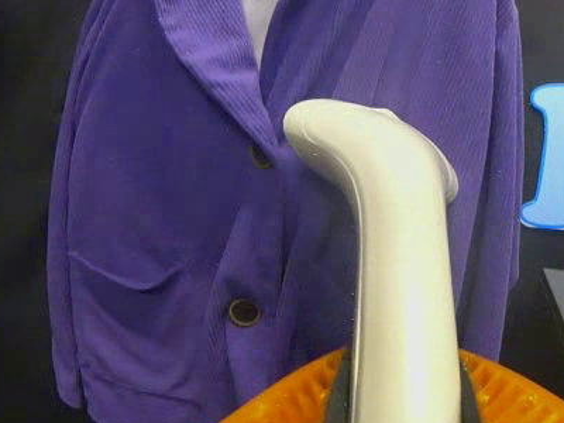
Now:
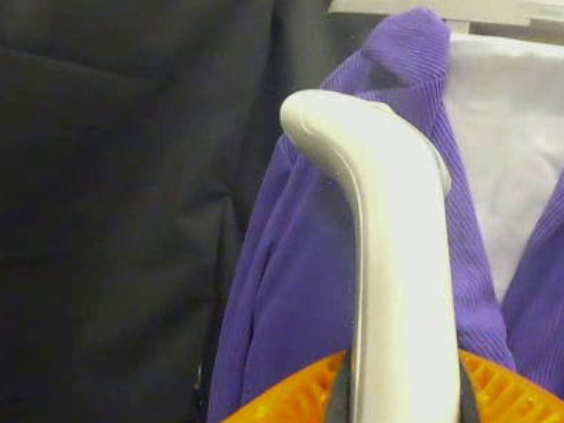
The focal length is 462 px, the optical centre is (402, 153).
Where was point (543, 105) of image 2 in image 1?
out of view
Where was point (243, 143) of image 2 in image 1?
hidden
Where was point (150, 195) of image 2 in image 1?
[25, 97]
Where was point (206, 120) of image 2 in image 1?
[73, 23]
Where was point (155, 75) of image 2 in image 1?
out of view
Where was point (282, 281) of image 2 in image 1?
[92, 86]
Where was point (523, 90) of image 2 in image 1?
out of view
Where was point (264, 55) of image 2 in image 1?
out of view
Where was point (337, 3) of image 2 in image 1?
out of view
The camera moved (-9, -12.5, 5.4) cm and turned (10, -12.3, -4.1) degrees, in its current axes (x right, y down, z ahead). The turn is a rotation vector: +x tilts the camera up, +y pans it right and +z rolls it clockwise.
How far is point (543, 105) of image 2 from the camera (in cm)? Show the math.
Match in image 1: out of view, so can't triangulate
Estimated depth ≈ 30.4 cm
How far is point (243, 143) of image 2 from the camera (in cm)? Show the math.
Match in image 1: hidden, so can't triangulate
Estimated depth ≈ 88.4 cm
